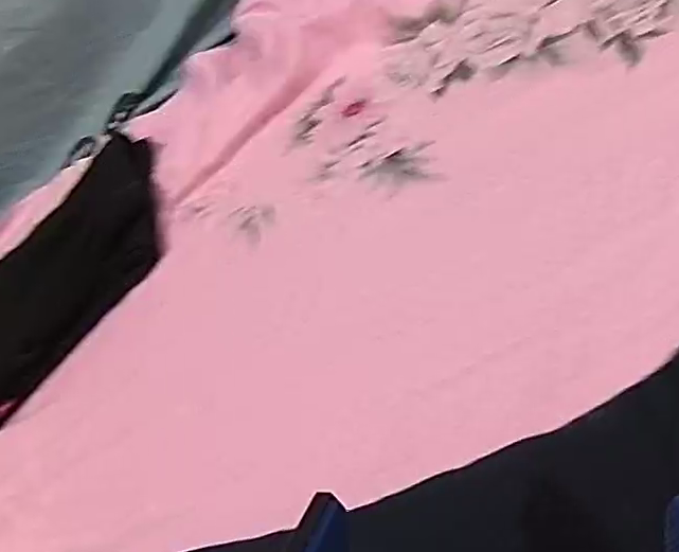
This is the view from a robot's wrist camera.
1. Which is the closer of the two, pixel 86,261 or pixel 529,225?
Pixel 529,225
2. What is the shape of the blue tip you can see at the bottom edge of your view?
Narrow and tapering upward
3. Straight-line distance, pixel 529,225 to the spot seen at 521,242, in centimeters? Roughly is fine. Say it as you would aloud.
One centimetre
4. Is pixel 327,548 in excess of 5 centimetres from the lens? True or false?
True
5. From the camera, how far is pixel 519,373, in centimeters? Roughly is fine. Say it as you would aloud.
Twenty-three centimetres
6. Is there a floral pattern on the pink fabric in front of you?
Yes, the pink fabric has a printed floral pattern.
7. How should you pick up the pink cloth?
Pinch a raised fold or an edge of the cloth and lift it gently so it doesn't slip or snag.
